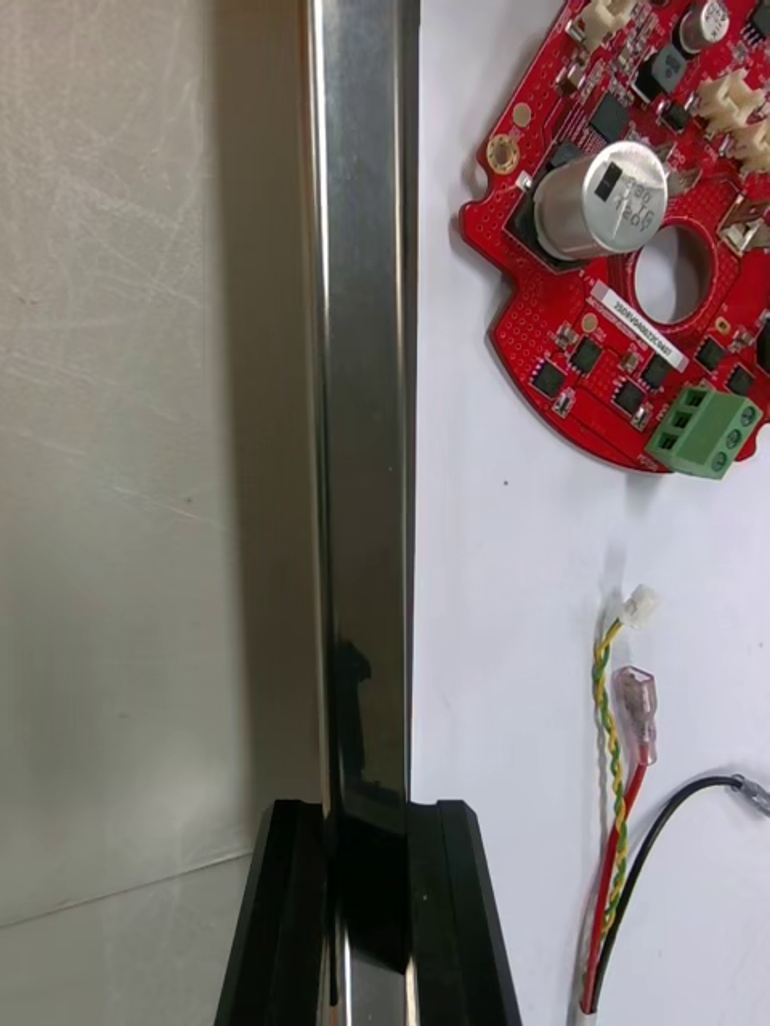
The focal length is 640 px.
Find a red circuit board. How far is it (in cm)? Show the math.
Position in the image: (541, 315)
Edge pixels: (615, 36), (615, 464)
Apparent span = 464 − 36 = 428 px
Actual span ≈ 8.0 cm
Distance = focal length × actual span ÷ apparent span = 640 × 8.0 ÷ 428 = 12.0 cm
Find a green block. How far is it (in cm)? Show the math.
Position in the image: (701, 433)
Edge pixels: (669, 409), (738, 453)
Apparent span = √((738 − 669)² + (453 − 409)²) = 82 px
Actual span ≈ 1.6 cm
Distance = focal length × actual span ÷ apparent span = 640 × 1.6 ÷ 82 = 12.5 cm
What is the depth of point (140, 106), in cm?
9.0
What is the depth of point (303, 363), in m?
0.106
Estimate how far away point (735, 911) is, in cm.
18.1
